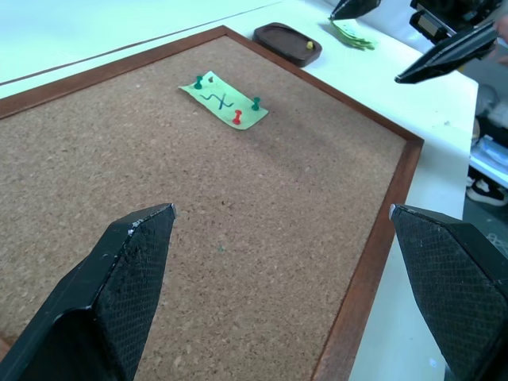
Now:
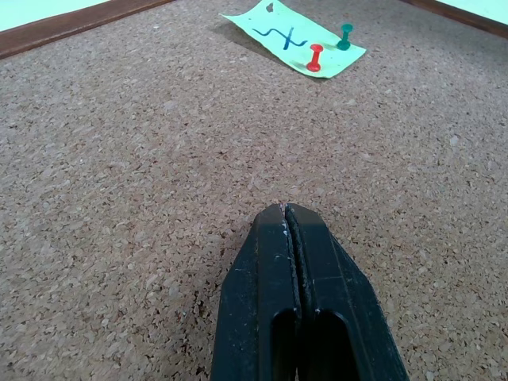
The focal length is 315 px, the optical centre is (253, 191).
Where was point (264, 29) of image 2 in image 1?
[207, 95]
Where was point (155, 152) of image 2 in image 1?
[149, 169]
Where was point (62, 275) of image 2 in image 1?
hidden
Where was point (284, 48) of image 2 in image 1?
[219, 108]
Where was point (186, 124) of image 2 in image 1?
[164, 153]
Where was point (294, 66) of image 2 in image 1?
[225, 120]
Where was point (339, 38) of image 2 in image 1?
[253, 102]
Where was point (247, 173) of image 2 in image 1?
[199, 182]
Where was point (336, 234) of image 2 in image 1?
[242, 212]
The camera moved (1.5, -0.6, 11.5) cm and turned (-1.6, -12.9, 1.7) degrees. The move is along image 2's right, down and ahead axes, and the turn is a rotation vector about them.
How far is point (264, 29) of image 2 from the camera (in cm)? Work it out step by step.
Same point in image 1: (207, 95)
Lens distortion: small
With the camera's turn undone = (207, 95) rotated by (1.6, 12.9, -1.7) degrees = (275, 86)
Disparity in y = 86 − 29 = 57 px
Pixels from centre = 86 − 191 = -105 px
Depth = (focal length × move down − pixels from centre × move ahead) ÷ disparity = (315 × (-0.6) − (-105) × 11.5) ÷ 57 = (-189 − (-1207.5)) ÷ 57 = 1018.5 ÷ 57 = 17.9 cm
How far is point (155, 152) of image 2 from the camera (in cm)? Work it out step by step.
Same point in image 1: (149, 169)
Lens distortion: small
With the camera's turn undone = (149, 169) rotated by (1.6, 12.9, -1.7) degrees = (223, 163)
Disparity in x = 223 − 155 = 68 px
Pixels from centre = 223 − 253 = -30 px
Depth = (focal length × move right − pixels from centre × move ahead) ÷ disparity = (315 × 1.5 − (-30) × 11.5) ÷ 68 = (472.5 − (-345)) ÷ 68 = 817.5 ÷ 68 = 12.0 cm
